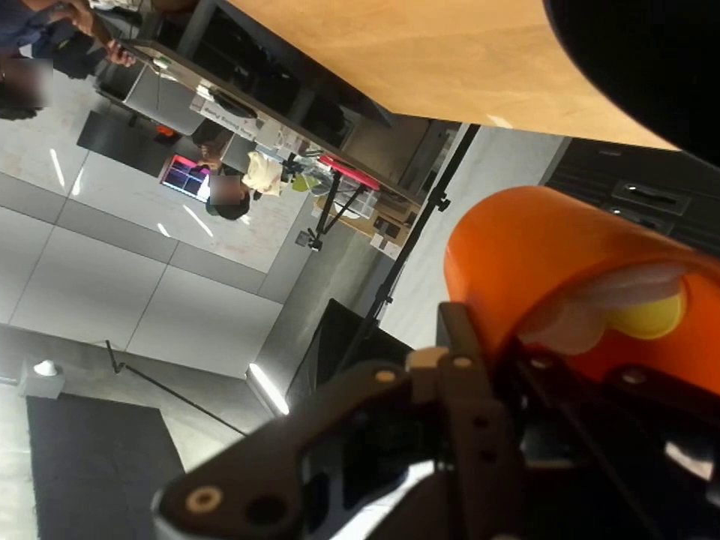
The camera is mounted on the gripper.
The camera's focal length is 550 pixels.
Of the spot at <151, 273> and the spot at <88, 91>, the more remote from the camera is the spot at <151, 273>.
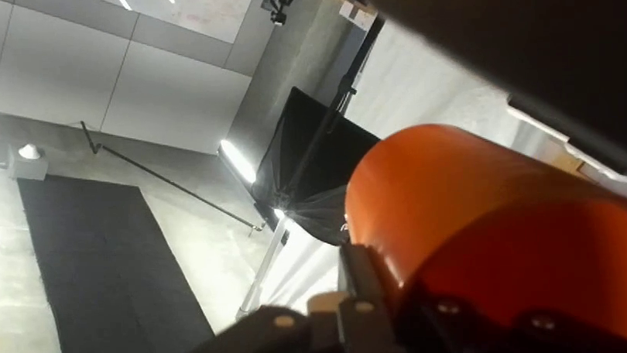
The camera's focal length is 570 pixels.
Of the spot at <326, 282> and the spot at <107, 39>, the more remote from the camera is the spot at <107, 39>.
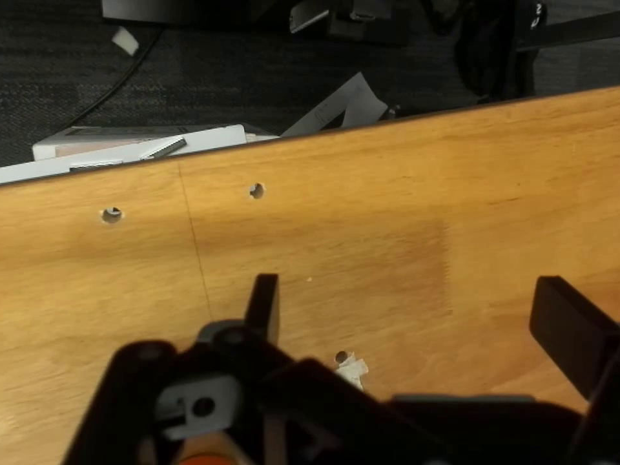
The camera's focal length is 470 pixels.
Of the spot at <571, 333> and the spot at <100, 77>, the more remote from the camera is the spot at <100, 77>.
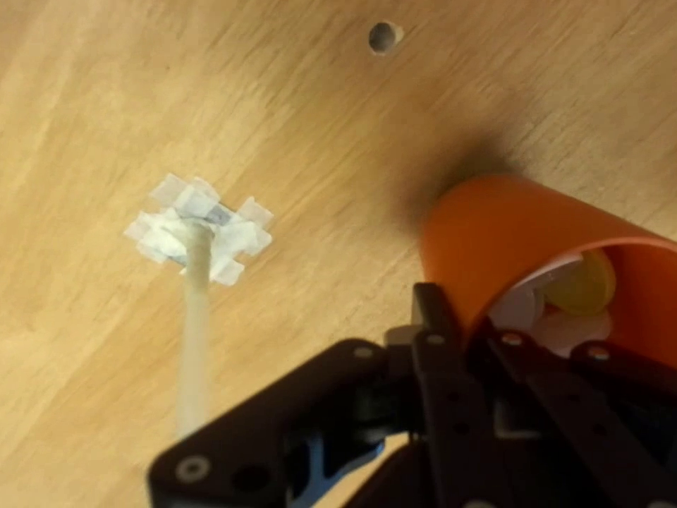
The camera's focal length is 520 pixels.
Of the spot at <101, 216> and the spot at <271, 319>, the more remote from the camera is the spot at <271, 319>.
